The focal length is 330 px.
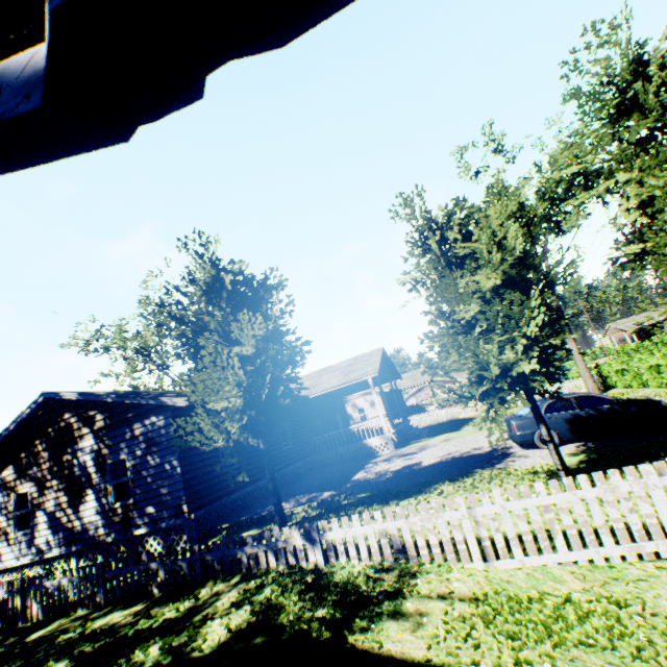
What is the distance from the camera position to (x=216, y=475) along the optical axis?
40.2ft

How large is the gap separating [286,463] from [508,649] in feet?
47.5

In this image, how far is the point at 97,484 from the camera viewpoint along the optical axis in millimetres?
11875

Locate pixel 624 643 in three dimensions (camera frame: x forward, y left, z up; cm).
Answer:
(358, -313, -333)

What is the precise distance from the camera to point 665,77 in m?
6.67

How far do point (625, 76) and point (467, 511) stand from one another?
30.4 ft

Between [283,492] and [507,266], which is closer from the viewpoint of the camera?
[507,266]

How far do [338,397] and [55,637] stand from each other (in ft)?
75.8

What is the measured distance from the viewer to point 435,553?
5613 mm

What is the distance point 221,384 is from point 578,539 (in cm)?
774

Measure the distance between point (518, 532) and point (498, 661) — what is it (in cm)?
287

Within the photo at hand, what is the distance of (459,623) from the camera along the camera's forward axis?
4254mm

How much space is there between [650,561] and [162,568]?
8.77m

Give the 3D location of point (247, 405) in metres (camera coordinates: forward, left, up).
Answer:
(8.20, 2.11, -1.78)

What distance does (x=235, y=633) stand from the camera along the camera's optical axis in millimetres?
4898

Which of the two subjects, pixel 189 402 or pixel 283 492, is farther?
pixel 283 492

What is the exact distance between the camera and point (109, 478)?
11.7 metres

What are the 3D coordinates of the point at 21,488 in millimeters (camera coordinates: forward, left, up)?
(13039, 12204, -6051)

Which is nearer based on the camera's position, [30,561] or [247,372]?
[247,372]

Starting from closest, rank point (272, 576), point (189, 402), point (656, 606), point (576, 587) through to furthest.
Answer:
point (656, 606) < point (576, 587) < point (272, 576) < point (189, 402)

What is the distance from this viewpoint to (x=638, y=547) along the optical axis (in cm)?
479

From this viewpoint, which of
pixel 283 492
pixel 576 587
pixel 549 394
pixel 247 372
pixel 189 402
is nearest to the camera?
pixel 576 587

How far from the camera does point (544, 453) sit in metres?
10.7
